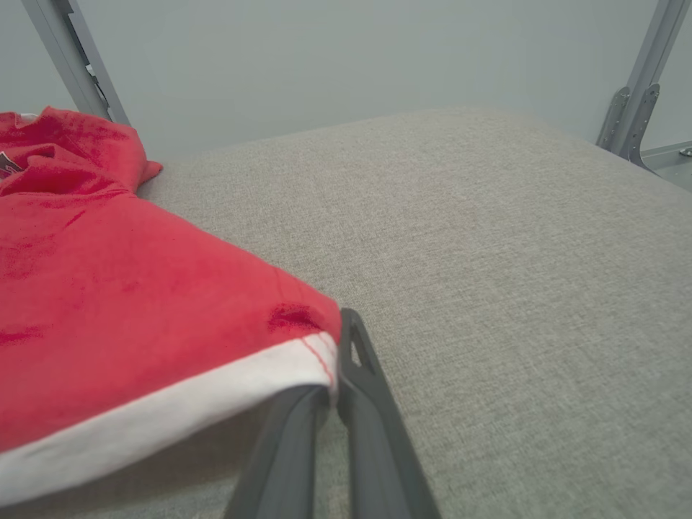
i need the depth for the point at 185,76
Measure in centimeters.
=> roughly 55.7 cm
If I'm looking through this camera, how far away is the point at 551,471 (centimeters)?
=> roughly 10.1 cm
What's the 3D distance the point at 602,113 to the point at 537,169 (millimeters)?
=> roughly 750 mm
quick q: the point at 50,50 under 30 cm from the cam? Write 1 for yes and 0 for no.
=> 0
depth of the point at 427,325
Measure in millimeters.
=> roughly 142 mm
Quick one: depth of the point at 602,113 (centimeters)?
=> roughly 80.9 cm
